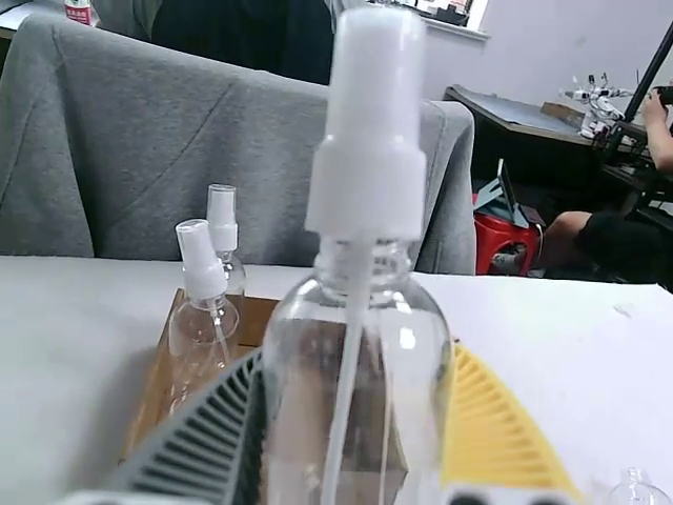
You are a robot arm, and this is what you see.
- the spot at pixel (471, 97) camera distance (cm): 200
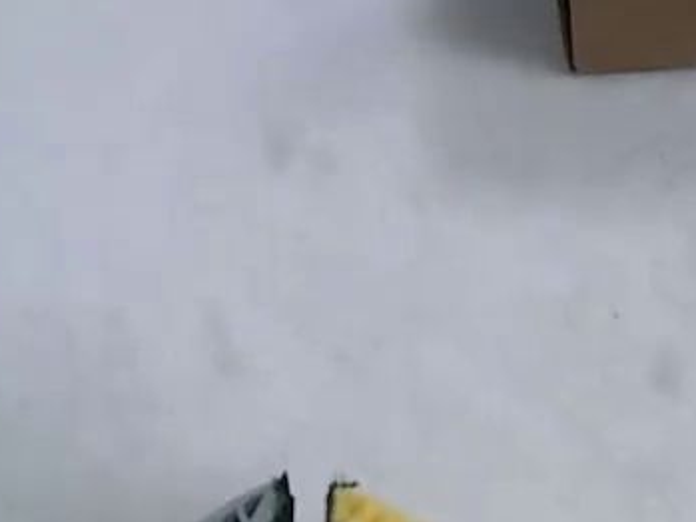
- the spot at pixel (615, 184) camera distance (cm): 20
